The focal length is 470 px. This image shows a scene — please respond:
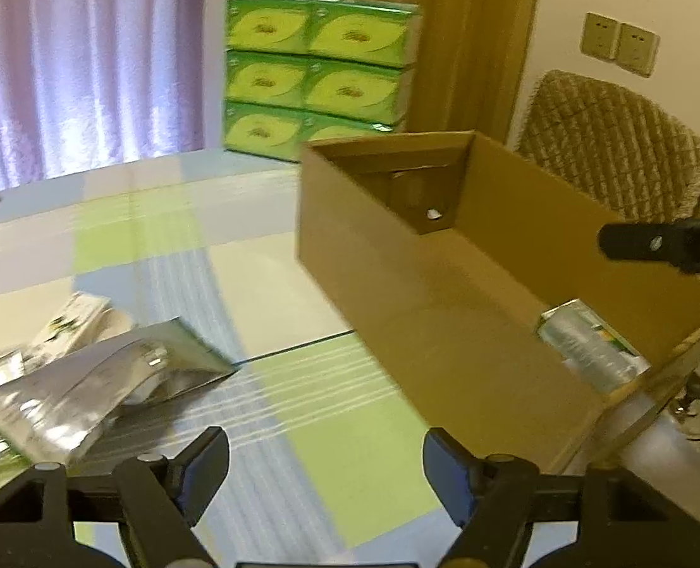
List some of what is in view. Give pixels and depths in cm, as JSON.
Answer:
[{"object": "crumpled silver foil pouch", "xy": [98, 393], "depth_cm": 24.1}, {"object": "checked green-and-blue worktop", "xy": [41, 273], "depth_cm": 41.3}, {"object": "open brown cardboard box", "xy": [440, 323], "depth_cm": 28.4}]

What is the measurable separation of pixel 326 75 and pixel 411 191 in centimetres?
22.6

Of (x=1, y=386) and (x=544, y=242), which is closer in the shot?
(x=1, y=386)

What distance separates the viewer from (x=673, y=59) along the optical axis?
0.62 meters

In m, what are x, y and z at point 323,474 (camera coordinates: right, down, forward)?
(-0.016, 0.121, 0.284)

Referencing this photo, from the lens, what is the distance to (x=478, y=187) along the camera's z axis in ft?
1.67

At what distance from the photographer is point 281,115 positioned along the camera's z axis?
0.64m

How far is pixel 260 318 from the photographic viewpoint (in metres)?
0.40

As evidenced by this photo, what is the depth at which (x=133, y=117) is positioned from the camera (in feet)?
4.37

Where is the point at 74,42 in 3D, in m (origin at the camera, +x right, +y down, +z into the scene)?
(-0.804, -0.744, 1.094)

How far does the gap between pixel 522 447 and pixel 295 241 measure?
13.32 inches

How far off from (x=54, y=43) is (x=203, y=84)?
1.679 feet

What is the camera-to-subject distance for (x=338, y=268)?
392 mm

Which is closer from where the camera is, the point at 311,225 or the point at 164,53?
the point at 311,225

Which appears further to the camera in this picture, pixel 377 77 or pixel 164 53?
pixel 164 53

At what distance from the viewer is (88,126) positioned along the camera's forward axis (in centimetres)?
127.1

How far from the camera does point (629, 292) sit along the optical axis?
364 mm

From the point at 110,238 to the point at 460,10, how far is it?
0.73 metres
